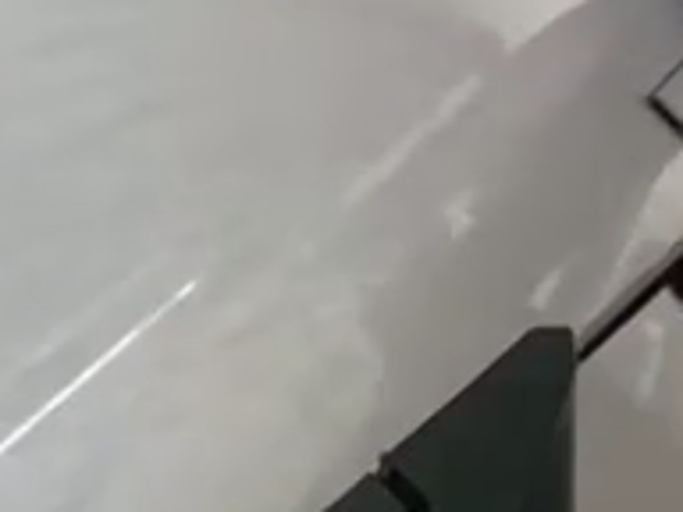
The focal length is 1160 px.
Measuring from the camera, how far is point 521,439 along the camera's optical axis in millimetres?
80

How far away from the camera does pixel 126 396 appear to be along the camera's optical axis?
249 millimetres

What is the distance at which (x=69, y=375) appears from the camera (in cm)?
24.6

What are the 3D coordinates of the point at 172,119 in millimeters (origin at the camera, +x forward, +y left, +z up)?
(303, 41, 35)

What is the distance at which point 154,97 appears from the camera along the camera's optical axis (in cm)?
30.5

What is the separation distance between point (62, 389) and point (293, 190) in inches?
3.52

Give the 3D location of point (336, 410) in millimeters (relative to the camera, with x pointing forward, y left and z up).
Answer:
(272, 0, -35)

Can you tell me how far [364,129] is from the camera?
1.123ft

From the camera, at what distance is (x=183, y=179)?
0.292 metres

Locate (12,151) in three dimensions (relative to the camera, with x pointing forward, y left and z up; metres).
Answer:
(0.272, 0.071, 0.024)

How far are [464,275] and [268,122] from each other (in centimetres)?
6.8

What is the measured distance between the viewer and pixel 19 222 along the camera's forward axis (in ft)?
0.861

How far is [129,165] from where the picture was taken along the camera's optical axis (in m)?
0.286

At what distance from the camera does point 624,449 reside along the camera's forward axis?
310 millimetres
